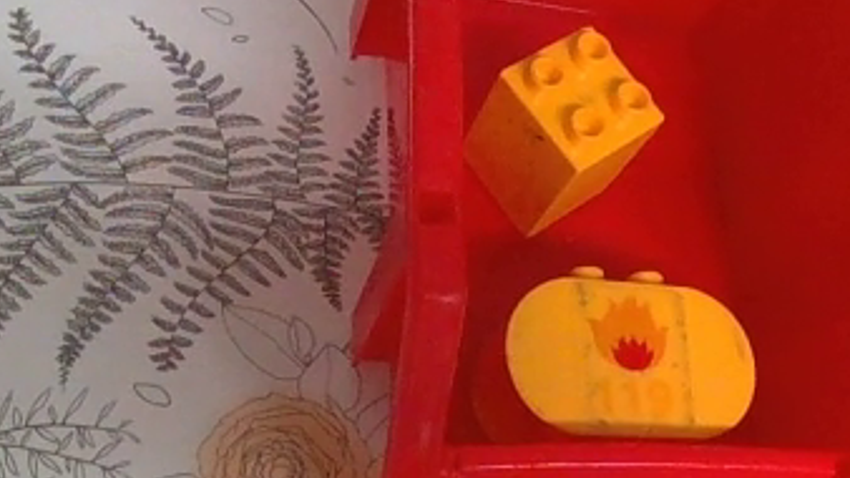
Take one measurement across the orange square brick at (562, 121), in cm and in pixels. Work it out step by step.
Actual span ≈ 4.7 cm
Edge pixels: (484, 184), (628, 69)
Span in pixels = √((628 - 484)² + (184 - 69)²) = 184 px
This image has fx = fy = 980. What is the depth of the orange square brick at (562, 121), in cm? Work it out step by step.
Depth = focal length × actual span / span in pixels = 980 × 4.7 / 184 = 25.0 cm
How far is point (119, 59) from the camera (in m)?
0.258
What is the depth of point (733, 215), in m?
0.280
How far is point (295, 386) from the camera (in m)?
0.241
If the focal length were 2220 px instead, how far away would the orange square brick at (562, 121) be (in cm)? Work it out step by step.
Depth = focal length × actual span / span in pixels = 2220 × 4.7 / 184 = 56.7 cm
